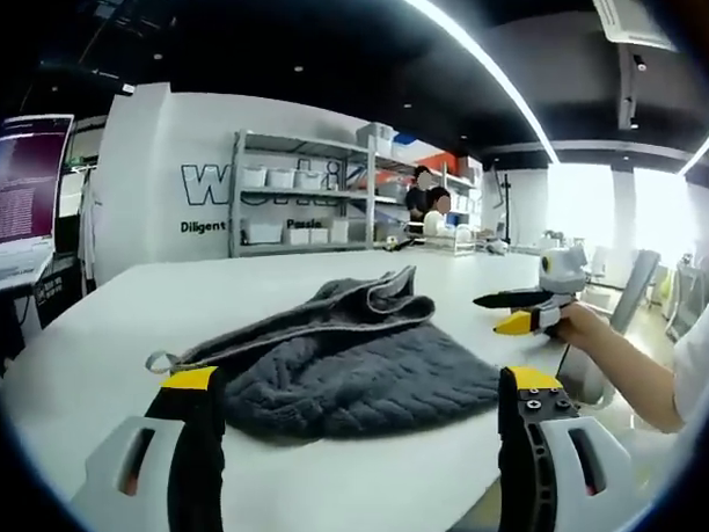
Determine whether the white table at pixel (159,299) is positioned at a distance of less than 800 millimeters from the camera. Yes
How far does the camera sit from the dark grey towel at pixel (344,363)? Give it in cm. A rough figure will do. 23
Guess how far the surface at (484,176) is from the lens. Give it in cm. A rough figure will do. 520
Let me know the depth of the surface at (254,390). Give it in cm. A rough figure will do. 15
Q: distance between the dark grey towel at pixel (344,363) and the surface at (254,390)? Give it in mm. 96
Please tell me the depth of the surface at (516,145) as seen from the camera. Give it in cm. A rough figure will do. 410
